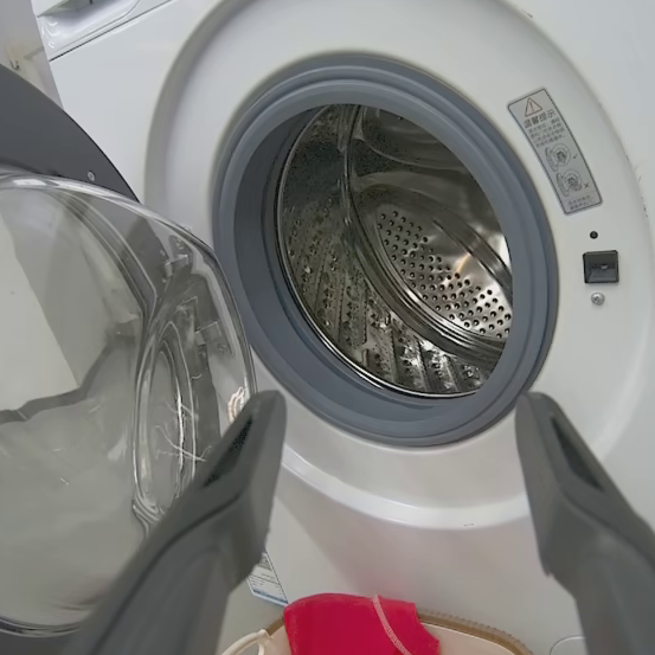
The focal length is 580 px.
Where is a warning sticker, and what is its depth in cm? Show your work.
Pixel: (532, 109)
Edges: (527, 96), (586, 208)
Span in pixels = √((586 − 527)² + (208 − 96)²) = 127 px
Real span ≈ 7.9 cm
Depth = focal length × real span ÷ span in pixels = 580 × 7.9 ÷ 127 = 36.1 cm
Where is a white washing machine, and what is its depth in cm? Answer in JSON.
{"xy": [426, 85], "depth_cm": 38.9}
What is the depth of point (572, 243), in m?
0.384
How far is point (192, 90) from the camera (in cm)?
49.3
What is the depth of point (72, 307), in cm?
35.4
